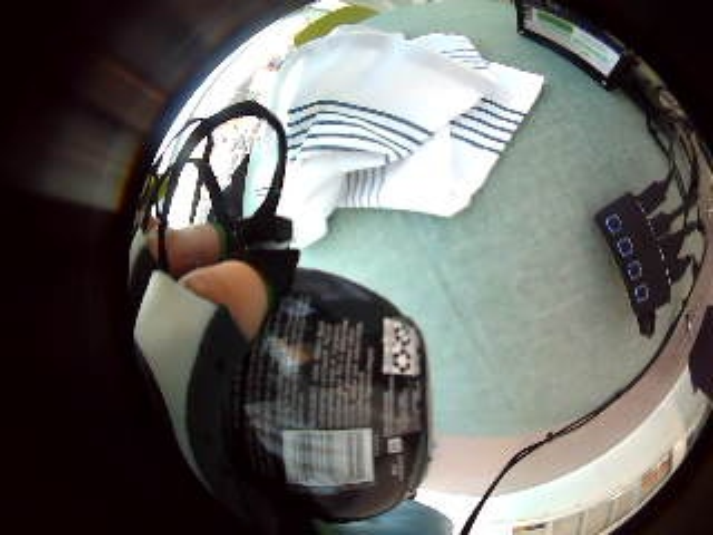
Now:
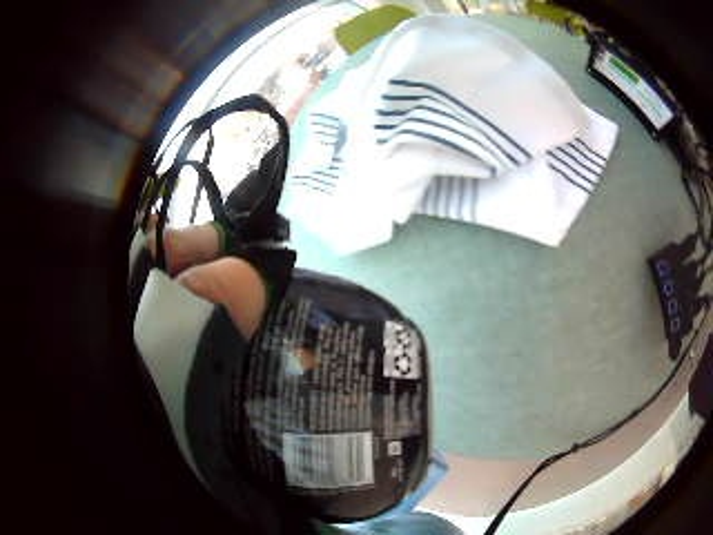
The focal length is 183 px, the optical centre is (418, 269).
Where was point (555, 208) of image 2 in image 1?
[455, 177]
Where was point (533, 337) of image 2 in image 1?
[459, 310]
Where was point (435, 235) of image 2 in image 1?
[359, 223]
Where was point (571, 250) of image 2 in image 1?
[485, 217]
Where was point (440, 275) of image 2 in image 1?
[366, 258]
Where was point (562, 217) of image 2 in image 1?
[465, 186]
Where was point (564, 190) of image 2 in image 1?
[465, 157]
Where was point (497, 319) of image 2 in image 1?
[420, 294]
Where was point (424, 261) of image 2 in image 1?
[353, 248]
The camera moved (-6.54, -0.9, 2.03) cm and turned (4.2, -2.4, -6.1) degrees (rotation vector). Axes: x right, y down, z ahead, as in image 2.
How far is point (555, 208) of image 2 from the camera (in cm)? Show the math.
Same point in image 1: (455, 177)
Lens distortion: too large to triangulate
Depth by eye ≈ 11.0 cm
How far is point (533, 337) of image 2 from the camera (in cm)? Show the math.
Same point in image 1: (459, 310)
Lens distortion: too large to triangulate
Depth by eye ≈ 13.7 cm
